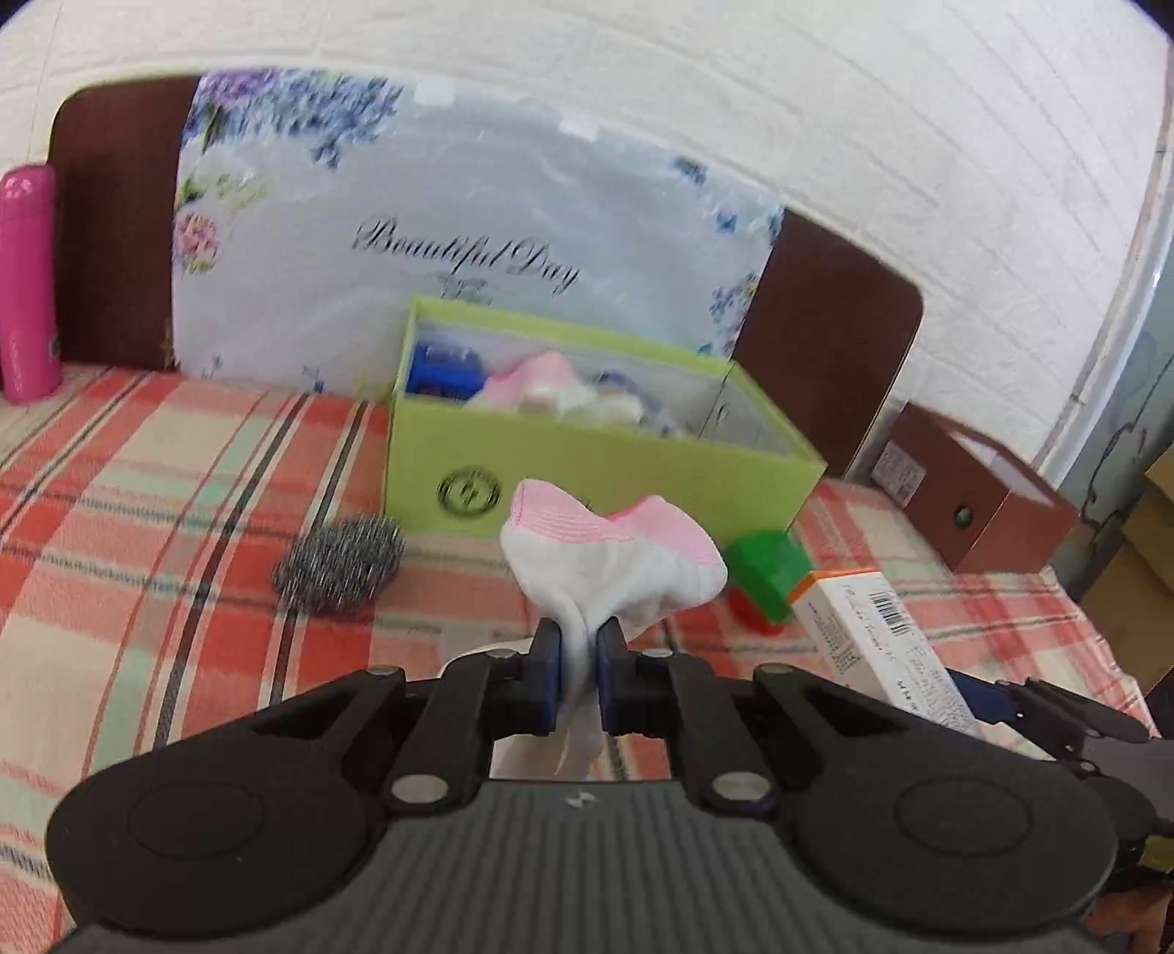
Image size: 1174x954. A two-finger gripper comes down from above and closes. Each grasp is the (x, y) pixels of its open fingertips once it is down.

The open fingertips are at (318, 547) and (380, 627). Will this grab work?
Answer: Yes

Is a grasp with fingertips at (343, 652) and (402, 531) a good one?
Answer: No

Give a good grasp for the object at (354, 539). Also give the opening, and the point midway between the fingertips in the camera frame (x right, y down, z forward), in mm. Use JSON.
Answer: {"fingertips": [[252, 575], [358, 659]], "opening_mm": 73, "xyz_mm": [-131, 56, 229]}

